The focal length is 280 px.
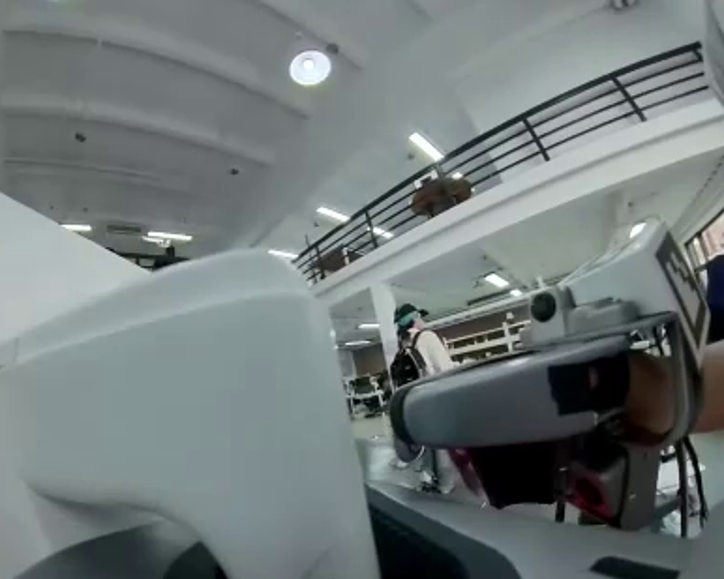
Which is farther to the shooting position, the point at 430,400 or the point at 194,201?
the point at 194,201

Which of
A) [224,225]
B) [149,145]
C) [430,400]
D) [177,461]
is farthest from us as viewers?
[224,225]

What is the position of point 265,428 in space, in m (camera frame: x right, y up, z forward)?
(-0.019, -0.027, 0.048)

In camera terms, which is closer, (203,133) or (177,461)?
(177,461)

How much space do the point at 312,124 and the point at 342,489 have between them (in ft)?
17.381

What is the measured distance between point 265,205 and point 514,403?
610.6 cm

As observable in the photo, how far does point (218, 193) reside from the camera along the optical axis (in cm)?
508.2

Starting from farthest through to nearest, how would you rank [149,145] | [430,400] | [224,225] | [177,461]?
[224,225] > [149,145] > [430,400] > [177,461]

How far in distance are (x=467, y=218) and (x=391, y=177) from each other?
272.0 cm

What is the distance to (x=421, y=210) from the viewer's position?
4.100m

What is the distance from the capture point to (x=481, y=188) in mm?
3784

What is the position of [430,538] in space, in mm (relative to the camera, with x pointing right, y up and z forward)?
(20, -63, 54)

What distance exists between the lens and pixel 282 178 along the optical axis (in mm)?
5230

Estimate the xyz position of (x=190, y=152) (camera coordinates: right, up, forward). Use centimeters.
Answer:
(-274.4, 240.9, 417.5)

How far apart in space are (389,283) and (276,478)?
4077mm

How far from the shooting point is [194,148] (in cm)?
415.3

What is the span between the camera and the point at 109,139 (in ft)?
10.649

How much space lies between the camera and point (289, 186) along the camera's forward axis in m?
5.378

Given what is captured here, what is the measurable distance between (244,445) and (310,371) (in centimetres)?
2.0

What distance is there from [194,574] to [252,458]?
0.035 m

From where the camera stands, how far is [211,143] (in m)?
4.171

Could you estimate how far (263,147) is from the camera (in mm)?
4639
